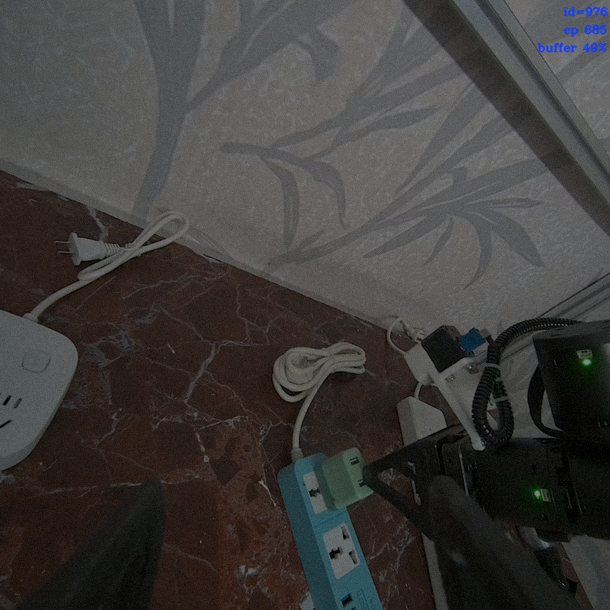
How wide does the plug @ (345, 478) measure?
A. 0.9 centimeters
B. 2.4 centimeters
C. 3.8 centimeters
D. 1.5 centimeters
C.
